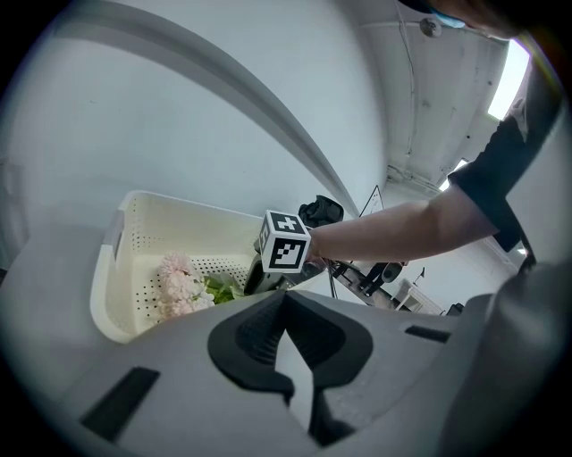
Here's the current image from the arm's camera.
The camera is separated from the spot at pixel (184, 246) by 0.27 m.
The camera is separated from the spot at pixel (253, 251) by 0.43 m.
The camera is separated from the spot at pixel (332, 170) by 1.40 m.
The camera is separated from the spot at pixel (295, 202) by 1.42 m.
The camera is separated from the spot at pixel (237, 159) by 0.82 m.
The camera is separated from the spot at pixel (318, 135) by 0.98 m.
